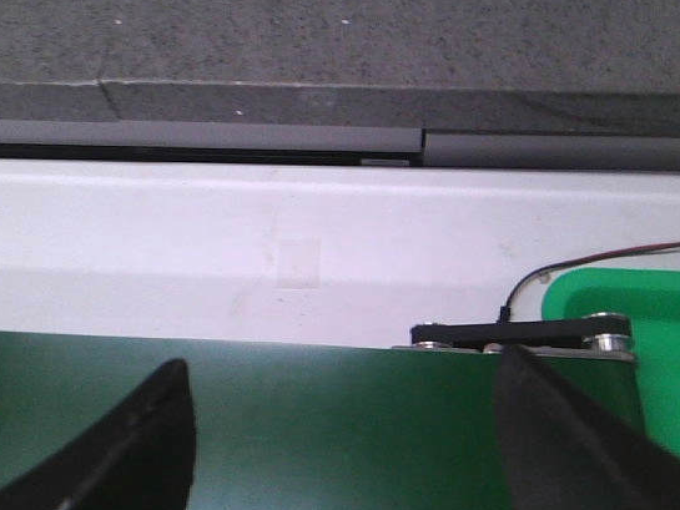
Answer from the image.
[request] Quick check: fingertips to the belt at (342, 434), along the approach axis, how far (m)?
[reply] Around 0.154 metres
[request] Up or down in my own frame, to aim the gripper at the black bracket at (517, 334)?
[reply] Down
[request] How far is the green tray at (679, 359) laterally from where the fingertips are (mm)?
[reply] 208 millimetres right
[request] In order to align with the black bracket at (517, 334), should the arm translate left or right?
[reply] Right
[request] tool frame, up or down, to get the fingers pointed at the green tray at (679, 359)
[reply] Down
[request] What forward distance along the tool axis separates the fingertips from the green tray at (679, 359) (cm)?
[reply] Around 22.6 centimetres
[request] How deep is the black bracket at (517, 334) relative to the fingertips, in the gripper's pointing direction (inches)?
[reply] Around 7.6 inches
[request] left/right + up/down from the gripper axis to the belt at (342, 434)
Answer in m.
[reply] 0.001 metres left; 0.132 metres down
